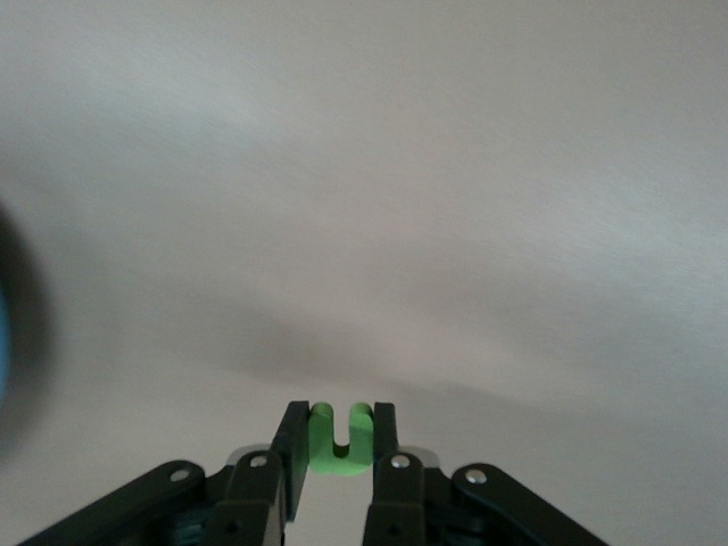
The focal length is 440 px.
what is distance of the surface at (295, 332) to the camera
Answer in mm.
215
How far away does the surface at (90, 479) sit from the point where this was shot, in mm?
235
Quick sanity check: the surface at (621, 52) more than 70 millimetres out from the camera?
Yes.
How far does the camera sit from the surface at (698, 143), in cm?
18.9
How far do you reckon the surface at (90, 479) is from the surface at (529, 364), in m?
0.238
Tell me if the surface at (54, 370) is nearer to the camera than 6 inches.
No.
